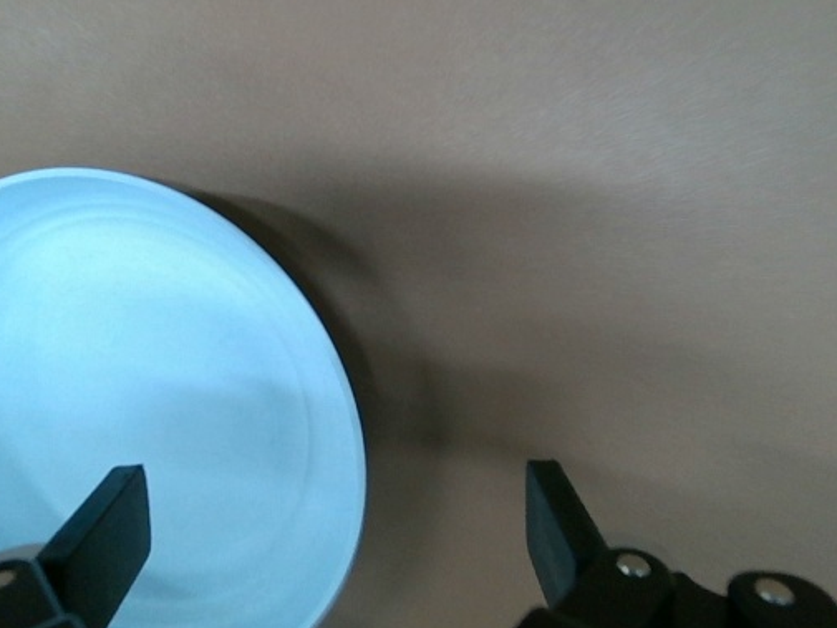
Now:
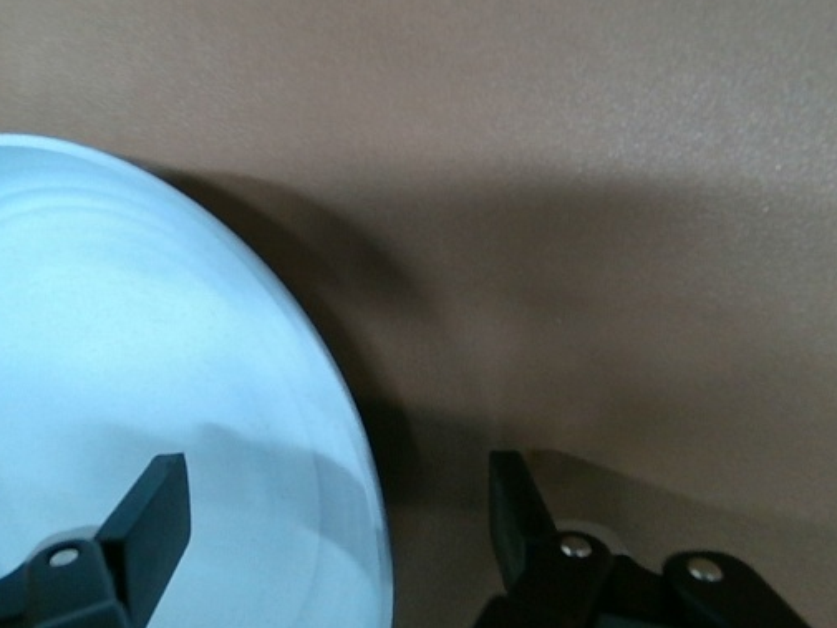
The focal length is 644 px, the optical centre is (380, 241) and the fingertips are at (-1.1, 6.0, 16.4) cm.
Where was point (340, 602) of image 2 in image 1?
[322, 510]
